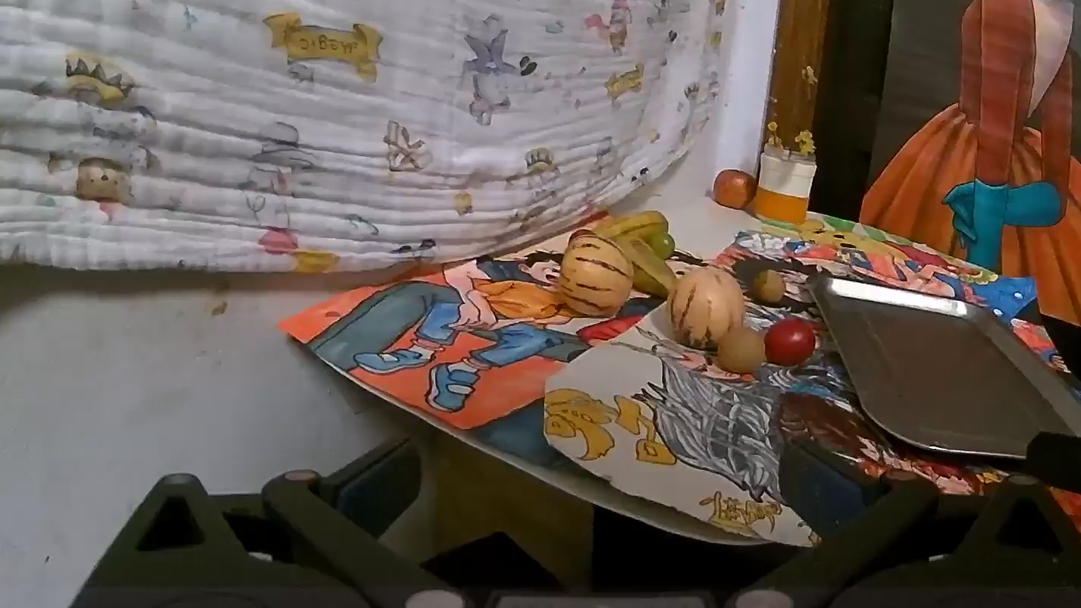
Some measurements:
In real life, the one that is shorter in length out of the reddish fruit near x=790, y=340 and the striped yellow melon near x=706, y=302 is the reddish fruit.
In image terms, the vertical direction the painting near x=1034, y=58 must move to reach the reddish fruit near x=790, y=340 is down.
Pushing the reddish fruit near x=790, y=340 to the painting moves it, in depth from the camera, farther
